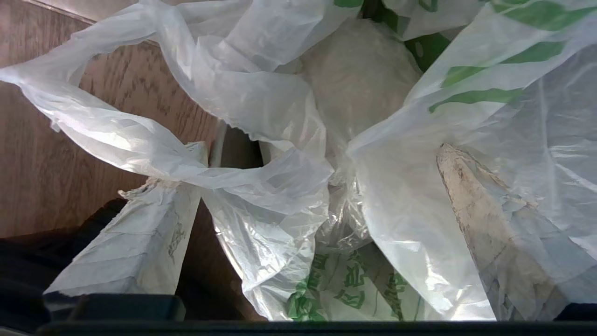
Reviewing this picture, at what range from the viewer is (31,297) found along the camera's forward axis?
10.10 inches

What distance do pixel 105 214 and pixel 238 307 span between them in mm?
275

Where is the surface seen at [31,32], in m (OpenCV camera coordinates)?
(-0.371, -0.190, 0.413)

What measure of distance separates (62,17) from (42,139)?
0.203 m

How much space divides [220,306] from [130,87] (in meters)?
0.361

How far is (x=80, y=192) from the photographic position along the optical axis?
51.4 centimetres

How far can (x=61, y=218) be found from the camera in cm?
52.8

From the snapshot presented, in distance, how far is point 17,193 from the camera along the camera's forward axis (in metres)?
0.521

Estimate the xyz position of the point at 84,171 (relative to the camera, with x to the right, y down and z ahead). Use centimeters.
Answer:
(-36.4, 0.3, 50.4)

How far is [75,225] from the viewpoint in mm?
528

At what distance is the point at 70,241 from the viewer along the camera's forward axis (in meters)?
0.360

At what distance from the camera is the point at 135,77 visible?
425 millimetres

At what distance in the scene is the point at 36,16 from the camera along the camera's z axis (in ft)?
1.338

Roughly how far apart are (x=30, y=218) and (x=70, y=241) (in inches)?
10.52

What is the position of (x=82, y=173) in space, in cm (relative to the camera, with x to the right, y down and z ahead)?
(-36.7, 0.7, 50.5)

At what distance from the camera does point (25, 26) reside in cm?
41.1

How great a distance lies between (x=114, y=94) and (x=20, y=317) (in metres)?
0.300

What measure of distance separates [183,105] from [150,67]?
68 mm
